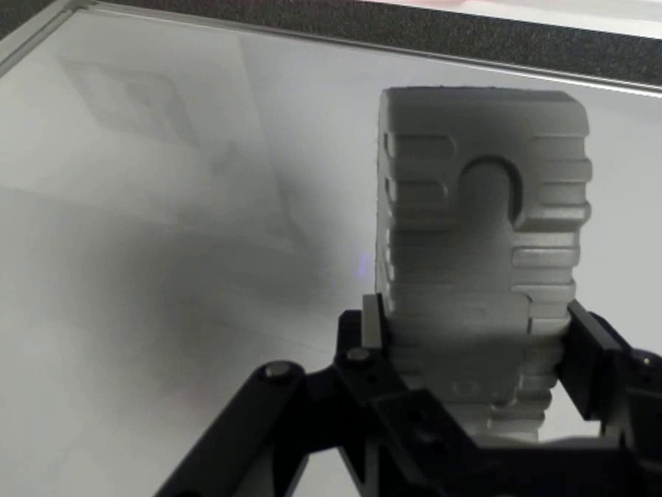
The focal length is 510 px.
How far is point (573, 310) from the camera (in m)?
0.15
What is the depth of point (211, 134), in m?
0.64
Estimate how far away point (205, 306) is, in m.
0.49
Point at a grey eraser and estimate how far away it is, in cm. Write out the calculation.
Position in the image: (485, 255)
Edges: (477, 433), (487, 87)
Apparent span = sqrt((487 - 477)^2 + (433 - 87)^2) = 346 px
True span ≈ 10.6 cm
Depth = focal length * true span / apparent span = 510 * 10.6 / 346 = 15.6 cm
